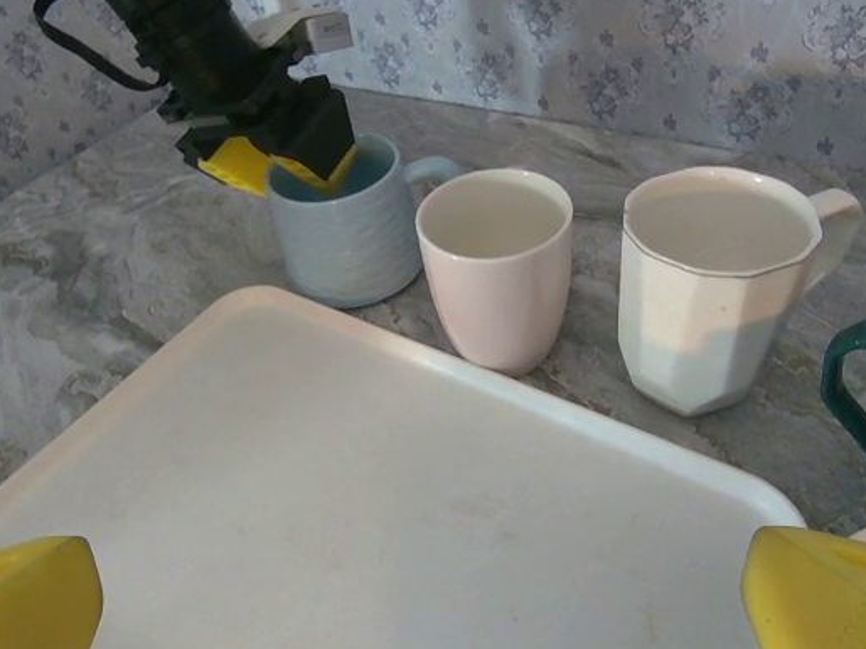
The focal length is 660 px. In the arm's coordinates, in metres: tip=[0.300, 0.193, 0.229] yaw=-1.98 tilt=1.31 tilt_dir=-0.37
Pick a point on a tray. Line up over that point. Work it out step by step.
Tray: at (295, 467)
Going straight down, the gripper lands: below the image
Offset right in the image ~ -0.098 m
Offset up in the image ~ 0.176 m
Image right, in the arm's axes = (cos(yaw), sin(yaw)) = (cos(-1.98), sin(-1.98)) = (-0.398, -0.917)
Image up, in the arm's axes = (-sin(yaw), cos(yaw)) = (0.917, -0.398)
Move = offset right * image right + offset up * image up = -0.098 * (-0.398, -0.917) + 0.176 * (0.917, -0.398) = (0.200, 0.020) m
Goal = tip + move = (0.300, 0.193) + (0.200, 0.020) = (0.500, 0.213) m
Length of the move = sqrt(0.200**2 + 0.020**2) = 0.201 m
Lined up to begin with (within 0.02 m)? 0.201 >= 0.02, so no
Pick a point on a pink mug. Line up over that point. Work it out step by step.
Pink mug: at (494, 265)
Going straight down, the gripper lands: below the image
Offset right in the image ~ 0.022 m
Offset up in the image ~ 0.207 m
Image right, in the arm's axes = (cos(yaw), sin(yaw)) = (cos(-1.98), sin(-1.98)) = (-0.398, -0.917)
Image up, in the arm's axes = (-sin(yaw), cos(yaw)) = (0.917, -0.398)
Move = offset right * image right + offset up * image up = 0.022 * (-0.398, -0.917) + 0.207 * (0.917, -0.398) = (0.181, -0.103) m
Goal = tip + move = (0.300, 0.193) + (0.181, -0.103) = (0.481, 0.090) m
Length of the move = sqrt(0.181**2 + (-0.103)**2) = 0.208 m
Lined up to begin with (within 0.02 m)? 0.208 >= 0.02, so no
